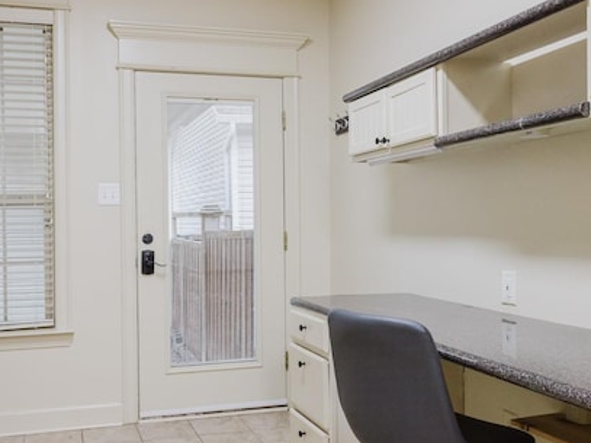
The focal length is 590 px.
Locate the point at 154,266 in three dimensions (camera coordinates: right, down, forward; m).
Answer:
(-0.81, 0.26, 3.34)

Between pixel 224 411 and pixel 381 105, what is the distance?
2028mm

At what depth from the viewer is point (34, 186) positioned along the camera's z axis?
310 centimetres

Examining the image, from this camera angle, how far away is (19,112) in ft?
10.1

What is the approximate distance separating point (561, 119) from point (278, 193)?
7.07 ft

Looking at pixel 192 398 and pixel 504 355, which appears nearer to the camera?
pixel 504 355

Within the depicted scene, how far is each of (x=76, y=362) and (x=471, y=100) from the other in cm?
242

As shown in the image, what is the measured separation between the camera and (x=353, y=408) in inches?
68.4

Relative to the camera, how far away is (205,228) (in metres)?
3.45

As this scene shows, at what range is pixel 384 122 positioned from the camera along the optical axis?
2483 millimetres

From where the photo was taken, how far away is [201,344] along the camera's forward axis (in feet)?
11.3

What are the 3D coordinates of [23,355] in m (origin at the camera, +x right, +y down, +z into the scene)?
(-1.48, 0.73, 3.08)

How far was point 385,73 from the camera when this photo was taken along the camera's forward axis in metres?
3.04

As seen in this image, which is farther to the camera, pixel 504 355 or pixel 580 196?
pixel 580 196

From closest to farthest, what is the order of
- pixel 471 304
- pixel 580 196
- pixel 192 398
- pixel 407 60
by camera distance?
pixel 580 196 → pixel 471 304 → pixel 407 60 → pixel 192 398

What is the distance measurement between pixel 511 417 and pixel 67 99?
263 cm

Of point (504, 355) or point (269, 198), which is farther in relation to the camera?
point (269, 198)

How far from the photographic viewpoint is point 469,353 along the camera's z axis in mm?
1576

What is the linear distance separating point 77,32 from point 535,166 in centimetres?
245

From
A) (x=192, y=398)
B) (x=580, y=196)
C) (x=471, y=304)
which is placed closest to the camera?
(x=580, y=196)

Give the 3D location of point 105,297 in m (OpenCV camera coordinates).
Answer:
(-1.08, 0.43, 3.24)

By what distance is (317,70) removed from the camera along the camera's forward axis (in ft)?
12.2

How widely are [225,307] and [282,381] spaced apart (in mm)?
589
